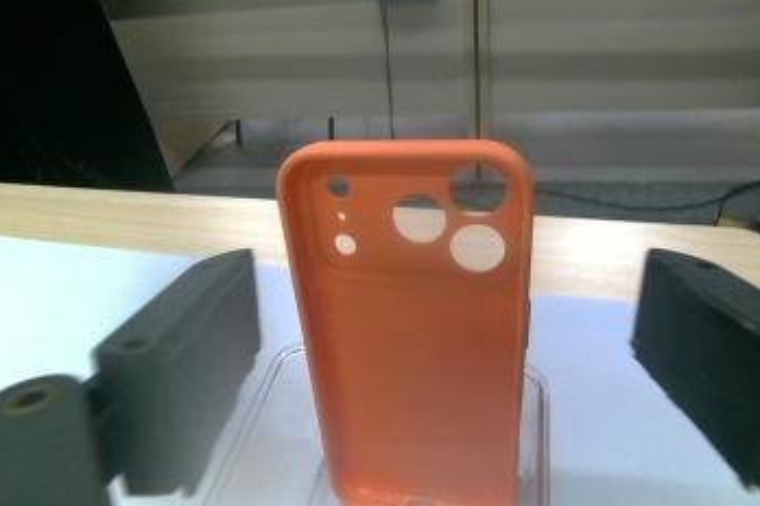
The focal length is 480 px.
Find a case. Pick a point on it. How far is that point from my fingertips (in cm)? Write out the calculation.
Where the fingertips would meet: pixel (442, 279), depth ≈ 11.2 cm
Case: pixel (418, 334), depth ≈ 16.3 cm
Forward = object depth - fingertip depth = 16.3 - 11.2 = 5.1 cm
Right of the fingertips ≈ -0.4 cm
Down from the fingertips ≈ 2.3 cm
Straight-line distance = √(forward² + right² + down²) = √(5.1² + (-0.4)² + 2.3²) = 5.6 cm
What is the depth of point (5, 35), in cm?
110.4
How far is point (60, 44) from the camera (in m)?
1.098
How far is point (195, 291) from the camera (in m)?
0.080
